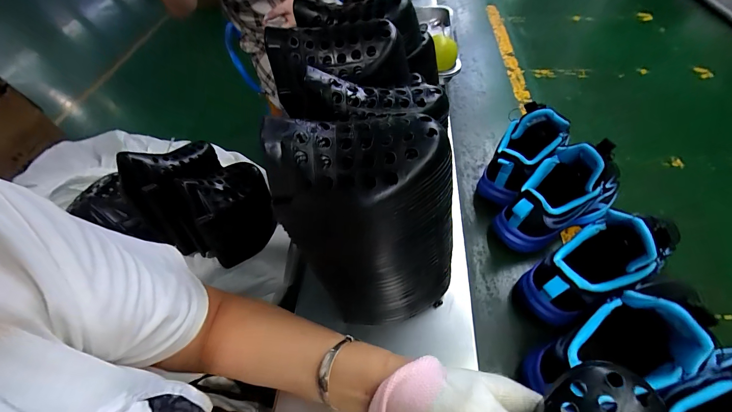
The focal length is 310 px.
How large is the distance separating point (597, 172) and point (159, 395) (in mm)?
497

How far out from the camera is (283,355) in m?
0.265

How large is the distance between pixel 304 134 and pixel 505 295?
37.1cm

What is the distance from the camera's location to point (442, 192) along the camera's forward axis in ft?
0.840

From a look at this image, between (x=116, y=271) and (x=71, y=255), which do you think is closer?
(x=71, y=255)

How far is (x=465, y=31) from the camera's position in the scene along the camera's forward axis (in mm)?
959

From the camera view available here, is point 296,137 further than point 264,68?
No

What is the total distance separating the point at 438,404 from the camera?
0.198 m

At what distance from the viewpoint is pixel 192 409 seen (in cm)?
19.8

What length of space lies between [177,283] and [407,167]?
0.206m

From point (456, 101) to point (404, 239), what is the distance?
55.5 centimetres

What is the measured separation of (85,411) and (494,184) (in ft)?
1.658

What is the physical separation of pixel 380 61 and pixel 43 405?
364 millimetres

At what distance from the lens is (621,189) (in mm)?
494

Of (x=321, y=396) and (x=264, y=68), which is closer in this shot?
(x=321, y=396)

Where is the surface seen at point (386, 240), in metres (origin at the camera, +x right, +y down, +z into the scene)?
(0.018, 0.030, 0.263)

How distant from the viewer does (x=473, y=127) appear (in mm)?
679

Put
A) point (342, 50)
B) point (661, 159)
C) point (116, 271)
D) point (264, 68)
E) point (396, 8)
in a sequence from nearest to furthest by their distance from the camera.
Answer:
point (116, 271) → point (342, 50) → point (396, 8) → point (661, 159) → point (264, 68)

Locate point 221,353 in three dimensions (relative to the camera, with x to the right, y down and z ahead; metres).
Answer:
(-0.128, 0.131, 0.275)

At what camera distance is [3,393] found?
131 millimetres

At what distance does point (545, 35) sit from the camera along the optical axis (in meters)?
0.897

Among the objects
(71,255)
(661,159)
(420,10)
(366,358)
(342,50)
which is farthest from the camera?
(420,10)

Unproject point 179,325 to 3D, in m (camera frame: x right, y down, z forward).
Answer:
(-0.140, 0.089, 0.232)
